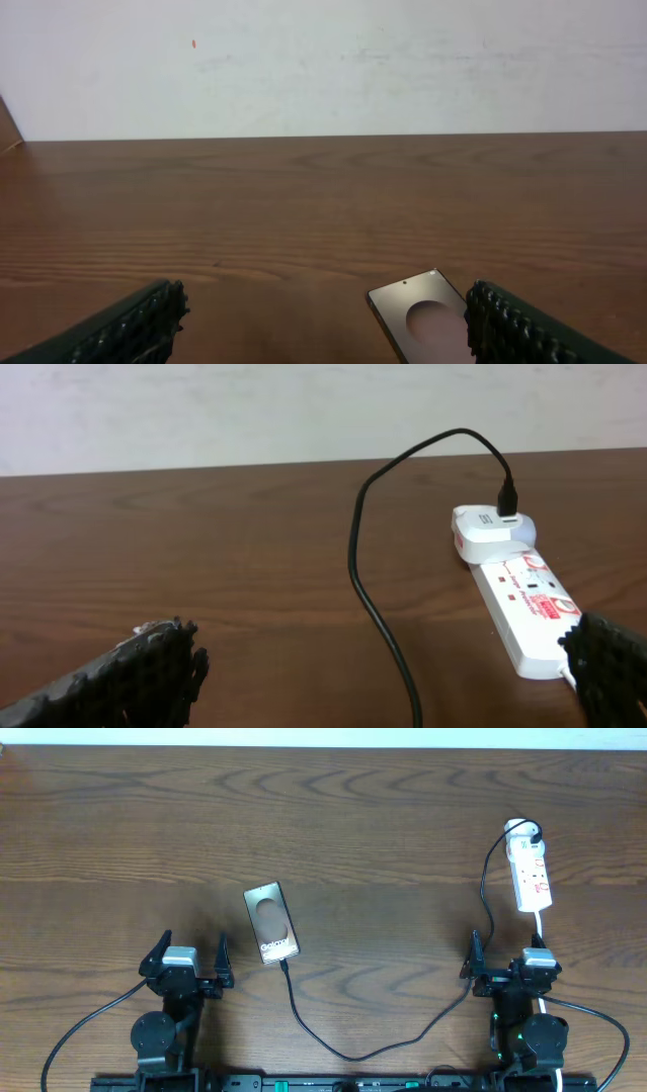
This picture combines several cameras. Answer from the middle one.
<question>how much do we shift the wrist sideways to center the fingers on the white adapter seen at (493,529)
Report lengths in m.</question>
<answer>Right by 0.10m.</answer>
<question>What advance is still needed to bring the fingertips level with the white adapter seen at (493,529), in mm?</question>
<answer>226mm.</answer>
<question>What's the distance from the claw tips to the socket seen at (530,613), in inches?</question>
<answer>9in.</answer>
